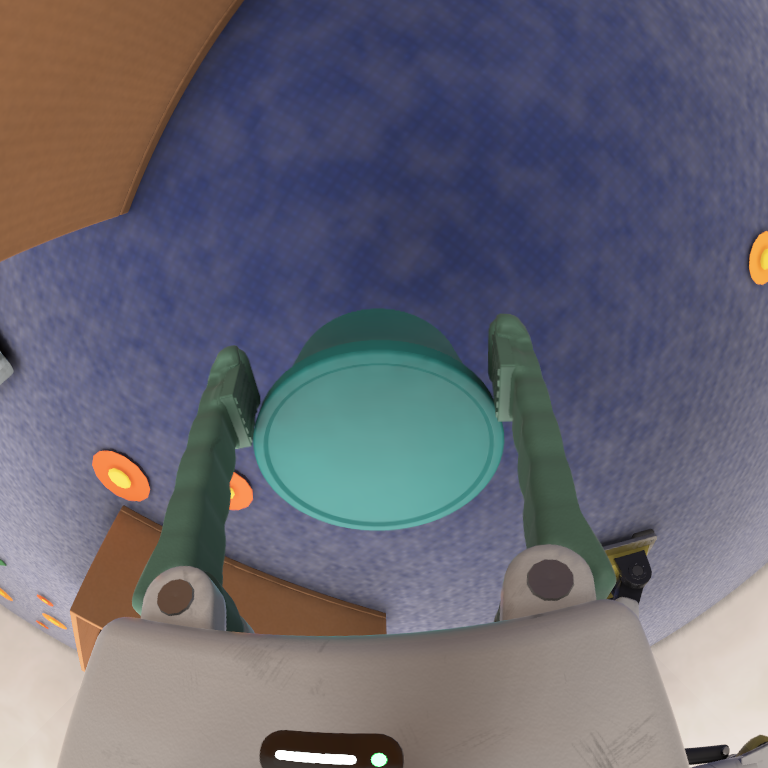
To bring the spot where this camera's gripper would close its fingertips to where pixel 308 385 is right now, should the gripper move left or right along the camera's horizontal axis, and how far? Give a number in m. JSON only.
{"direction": "left", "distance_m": 0.023}

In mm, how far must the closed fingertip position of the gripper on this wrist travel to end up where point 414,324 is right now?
29

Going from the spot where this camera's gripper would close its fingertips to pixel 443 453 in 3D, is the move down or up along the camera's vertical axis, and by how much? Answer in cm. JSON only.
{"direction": "down", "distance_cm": 4.1}

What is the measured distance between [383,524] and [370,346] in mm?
109

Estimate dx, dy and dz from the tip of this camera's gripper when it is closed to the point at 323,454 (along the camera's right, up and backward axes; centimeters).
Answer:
(-2.0, -4.2, 0.2)

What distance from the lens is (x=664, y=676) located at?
0.960m

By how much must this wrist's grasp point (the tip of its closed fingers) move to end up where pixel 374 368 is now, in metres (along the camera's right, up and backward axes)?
(0.003, -0.004, 0.028)

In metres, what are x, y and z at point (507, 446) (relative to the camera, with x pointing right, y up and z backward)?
(0.159, -0.080, -0.490)

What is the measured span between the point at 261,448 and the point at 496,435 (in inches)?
4.09

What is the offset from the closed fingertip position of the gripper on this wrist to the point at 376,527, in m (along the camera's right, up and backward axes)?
(0.003, -0.088, -0.030)

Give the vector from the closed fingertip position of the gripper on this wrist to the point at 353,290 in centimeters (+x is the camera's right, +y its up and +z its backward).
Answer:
(-2.3, 8.2, -20.6)

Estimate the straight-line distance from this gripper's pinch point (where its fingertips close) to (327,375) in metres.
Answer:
0.031

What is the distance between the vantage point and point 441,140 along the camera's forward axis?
1.008 feet

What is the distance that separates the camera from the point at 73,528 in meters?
0.613

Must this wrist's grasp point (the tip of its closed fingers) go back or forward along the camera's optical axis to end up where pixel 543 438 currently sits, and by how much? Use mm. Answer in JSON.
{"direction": "back", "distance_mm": 74}

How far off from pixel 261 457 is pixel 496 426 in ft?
0.346

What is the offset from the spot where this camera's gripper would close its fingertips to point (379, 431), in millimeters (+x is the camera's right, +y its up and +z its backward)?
(5, -30, 9)

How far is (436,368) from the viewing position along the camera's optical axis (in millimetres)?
147

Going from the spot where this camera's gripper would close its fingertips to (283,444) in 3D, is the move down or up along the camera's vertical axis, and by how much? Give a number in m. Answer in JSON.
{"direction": "down", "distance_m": 0.037}

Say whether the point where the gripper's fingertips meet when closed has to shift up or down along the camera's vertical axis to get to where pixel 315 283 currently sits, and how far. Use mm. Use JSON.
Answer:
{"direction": "up", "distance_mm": 89}
